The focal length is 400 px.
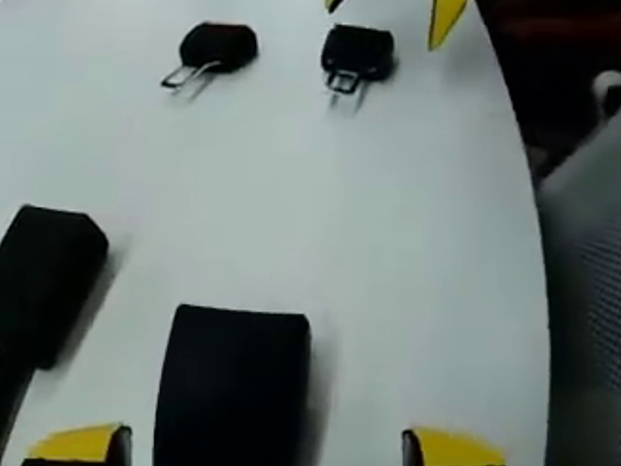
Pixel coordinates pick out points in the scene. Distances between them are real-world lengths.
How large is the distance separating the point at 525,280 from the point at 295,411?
0.130 m

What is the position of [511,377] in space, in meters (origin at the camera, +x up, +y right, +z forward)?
(-0.061, 0.089, 0.151)

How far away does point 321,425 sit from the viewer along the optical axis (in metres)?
0.141

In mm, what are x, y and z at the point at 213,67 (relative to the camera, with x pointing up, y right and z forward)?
(125, -70, 278)

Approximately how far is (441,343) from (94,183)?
207 mm

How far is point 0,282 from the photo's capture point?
14.1 centimetres

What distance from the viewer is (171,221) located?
7.77 inches

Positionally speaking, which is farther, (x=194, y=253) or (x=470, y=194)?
(x=470, y=194)

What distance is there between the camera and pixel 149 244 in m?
0.189

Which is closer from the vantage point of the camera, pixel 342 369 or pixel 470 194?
pixel 342 369

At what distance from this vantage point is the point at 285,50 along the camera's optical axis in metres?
0.300

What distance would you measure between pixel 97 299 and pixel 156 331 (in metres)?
0.037

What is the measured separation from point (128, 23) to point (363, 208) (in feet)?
1.123

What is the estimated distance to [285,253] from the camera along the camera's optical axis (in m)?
0.187

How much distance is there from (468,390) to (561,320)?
0.078 m

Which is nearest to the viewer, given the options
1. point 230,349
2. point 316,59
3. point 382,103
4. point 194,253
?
point 230,349

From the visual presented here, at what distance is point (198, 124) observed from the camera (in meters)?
0.244

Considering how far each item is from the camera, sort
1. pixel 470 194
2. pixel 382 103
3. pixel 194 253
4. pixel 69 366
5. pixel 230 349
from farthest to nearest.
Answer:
pixel 382 103, pixel 470 194, pixel 194 253, pixel 69 366, pixel 230 349

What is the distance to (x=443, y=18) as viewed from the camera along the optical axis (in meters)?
0.234

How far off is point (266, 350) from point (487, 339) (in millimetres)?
99

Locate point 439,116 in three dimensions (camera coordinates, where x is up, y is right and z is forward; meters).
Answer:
(0.076, 0.087, 0.250)

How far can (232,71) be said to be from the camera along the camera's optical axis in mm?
281

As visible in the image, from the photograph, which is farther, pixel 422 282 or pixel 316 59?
pixel 316 59
